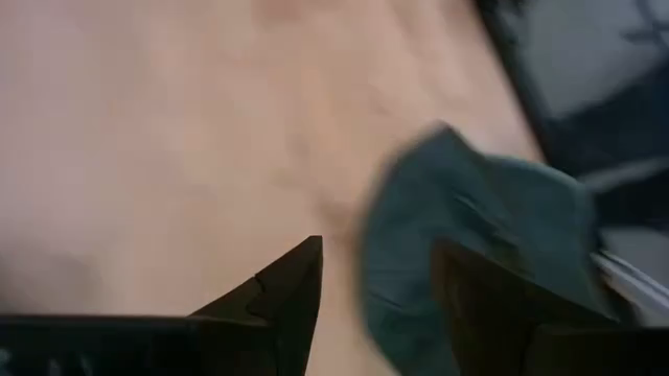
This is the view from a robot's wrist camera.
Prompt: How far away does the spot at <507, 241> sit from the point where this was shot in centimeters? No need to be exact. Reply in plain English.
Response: I'd say 30 cm.

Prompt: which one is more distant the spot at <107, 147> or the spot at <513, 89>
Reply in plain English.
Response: The spot at <513, 89> lies farther out.

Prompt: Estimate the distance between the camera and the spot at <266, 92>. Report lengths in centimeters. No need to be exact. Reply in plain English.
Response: 31 cm, roughly.

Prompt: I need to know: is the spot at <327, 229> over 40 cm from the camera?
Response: No.

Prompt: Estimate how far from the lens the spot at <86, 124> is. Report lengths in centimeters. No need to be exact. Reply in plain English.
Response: I'd say 27 cm.

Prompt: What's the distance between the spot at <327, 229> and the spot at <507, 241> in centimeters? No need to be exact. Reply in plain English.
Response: Best guess: 16 cm.

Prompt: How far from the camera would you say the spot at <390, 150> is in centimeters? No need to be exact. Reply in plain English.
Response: Estimated at 33 cm.

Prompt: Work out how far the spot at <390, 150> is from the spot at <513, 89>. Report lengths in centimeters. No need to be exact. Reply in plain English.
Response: The distance is about 17 cm.

